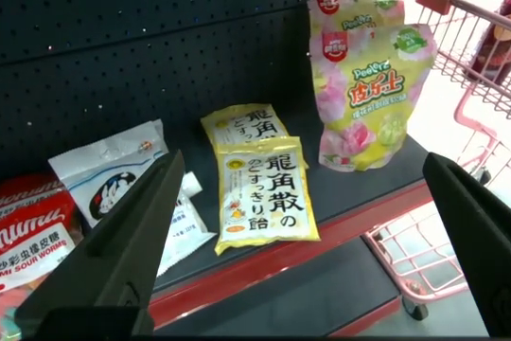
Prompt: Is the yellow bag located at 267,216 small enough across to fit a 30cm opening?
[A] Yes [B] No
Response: [A]

